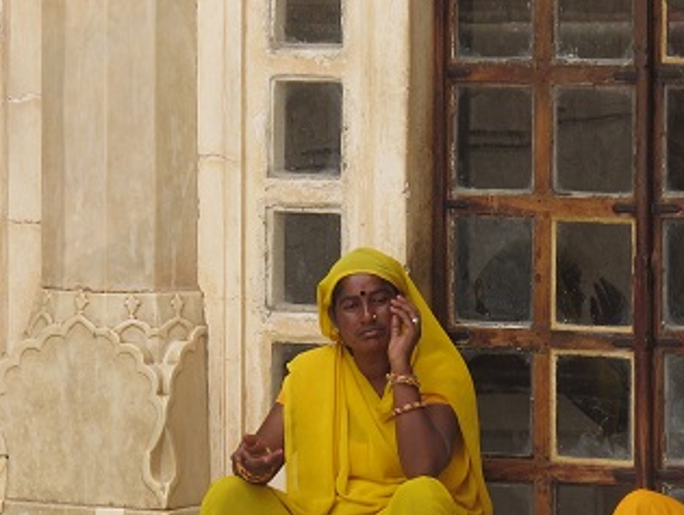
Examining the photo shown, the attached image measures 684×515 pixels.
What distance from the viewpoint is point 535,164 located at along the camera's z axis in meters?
16.6

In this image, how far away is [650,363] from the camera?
53.8 ft

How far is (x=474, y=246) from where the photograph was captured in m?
16.8

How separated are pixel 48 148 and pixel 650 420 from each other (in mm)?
1829

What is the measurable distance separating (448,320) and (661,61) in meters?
1.01

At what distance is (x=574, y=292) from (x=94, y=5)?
154cm

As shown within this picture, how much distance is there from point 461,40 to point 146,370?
133 cm

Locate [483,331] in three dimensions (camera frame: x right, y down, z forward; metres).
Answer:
(0.39, 0.20, 16.74)

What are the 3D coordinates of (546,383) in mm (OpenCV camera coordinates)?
(564, 348, 16656)

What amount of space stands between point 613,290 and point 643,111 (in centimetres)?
56

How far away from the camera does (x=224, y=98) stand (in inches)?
661

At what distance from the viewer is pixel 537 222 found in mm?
16648

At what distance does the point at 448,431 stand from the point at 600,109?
126 centimetres

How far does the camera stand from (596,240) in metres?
16.6

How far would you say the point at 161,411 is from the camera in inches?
640

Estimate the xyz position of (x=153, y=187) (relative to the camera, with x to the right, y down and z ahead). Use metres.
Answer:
(-0.51, -0.19, 16.43)

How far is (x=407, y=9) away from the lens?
647 inches

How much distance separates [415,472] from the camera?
51.2 ft
